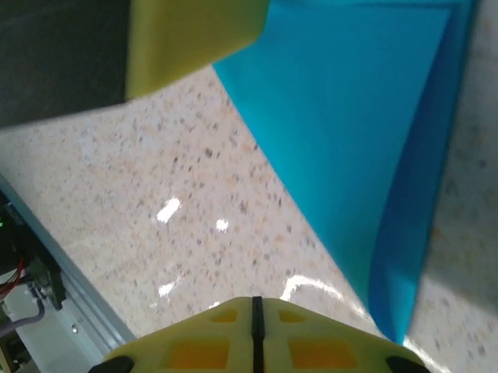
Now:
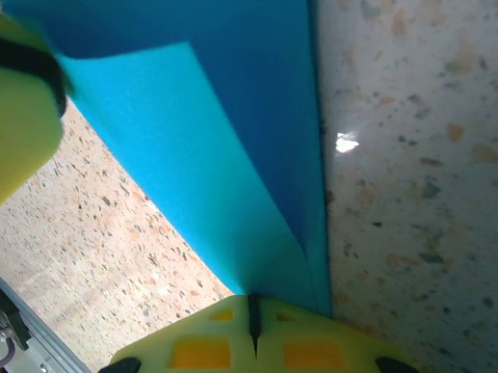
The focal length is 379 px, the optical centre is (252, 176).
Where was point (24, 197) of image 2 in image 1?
[112, 152]
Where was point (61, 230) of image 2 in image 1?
[144, 184]
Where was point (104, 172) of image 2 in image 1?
[215, 125]
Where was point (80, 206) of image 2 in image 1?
[176, 159]
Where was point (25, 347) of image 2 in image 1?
[59, 307]
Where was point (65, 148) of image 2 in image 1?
[179, 104]
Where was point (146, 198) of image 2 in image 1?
[256, 147]
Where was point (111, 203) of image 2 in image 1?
[213, 155]
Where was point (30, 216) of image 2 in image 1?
[112, 171]
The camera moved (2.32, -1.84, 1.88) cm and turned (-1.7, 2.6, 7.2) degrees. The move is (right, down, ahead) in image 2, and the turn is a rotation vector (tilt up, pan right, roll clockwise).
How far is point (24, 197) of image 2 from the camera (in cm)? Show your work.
In image 1: (112, 152)
Lens distortion: small
With the camera's turn undone = (112, 152) rotated by (1.7, -2.6, -7.2) degrees = (89, 159)
Shift in x = 89 - 24 = 65 px
Pixels from centre = 89 - 252 = -163 px
Depth = (focal length × move right - pixels from centre × move ahead) / shift = (379 × 2.32 - (-163) × 1.88) / 65 = (879.28 - (-306.44)) / 65 = 1185.72 / 65 = 18.2 cm
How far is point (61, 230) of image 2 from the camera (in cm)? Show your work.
In image 1: (144, 184)
Lens distortion: small
With the camera's turn undone = (144, 184) rotated by (1.7, -2.6, -7.2) degrees = (126, 188)
Shift in x = 126 - 61 = 65 px
Pixels from centre = 126 - 252 = -126 px
Depth = (focal length × move right - pixels from centre × move ahead) / shift = (379 × 2.32 - (-126) × 1.88) / 65 = (879.28 - (-236.88)) / 65 = 1116.16 / 65 = 17.2 cm
